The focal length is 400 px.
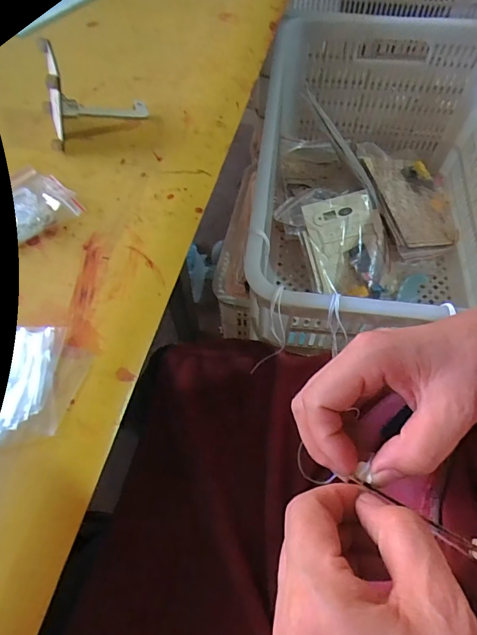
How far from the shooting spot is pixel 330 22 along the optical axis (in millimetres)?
811

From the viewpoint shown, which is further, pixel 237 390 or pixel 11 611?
pixel 237 390

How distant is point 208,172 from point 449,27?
0.678 m

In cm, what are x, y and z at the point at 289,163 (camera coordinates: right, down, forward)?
(11.8, -35.2, 91.0)

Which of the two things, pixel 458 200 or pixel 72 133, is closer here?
pixel 72 133

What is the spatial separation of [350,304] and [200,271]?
88.0 centimetres

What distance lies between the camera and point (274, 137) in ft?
3.094

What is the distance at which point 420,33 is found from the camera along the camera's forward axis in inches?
29.63

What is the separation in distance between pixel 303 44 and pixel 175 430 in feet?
2.705

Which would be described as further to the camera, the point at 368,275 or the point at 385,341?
the point at 368,275

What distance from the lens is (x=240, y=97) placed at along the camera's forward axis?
1.530 feet

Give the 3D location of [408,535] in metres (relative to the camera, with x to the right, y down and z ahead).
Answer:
(0.077, 0.098, 0.179)

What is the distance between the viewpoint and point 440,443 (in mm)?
209

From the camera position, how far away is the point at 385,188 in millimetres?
832

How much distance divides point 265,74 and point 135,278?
2.635 ft

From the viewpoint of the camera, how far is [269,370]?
0.441 meters

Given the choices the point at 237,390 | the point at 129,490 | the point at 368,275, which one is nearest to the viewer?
the point at 129,490

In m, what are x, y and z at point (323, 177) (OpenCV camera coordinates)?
(0.191, -0.315, 0.896)

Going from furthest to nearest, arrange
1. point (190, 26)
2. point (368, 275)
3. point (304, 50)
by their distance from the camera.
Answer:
point (304, 50), point (368, 275), point (190, 26)

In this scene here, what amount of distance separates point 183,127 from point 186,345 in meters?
0.253

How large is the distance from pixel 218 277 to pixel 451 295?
1.533ft

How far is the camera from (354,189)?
2.599 feet

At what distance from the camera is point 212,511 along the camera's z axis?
38.4 cm
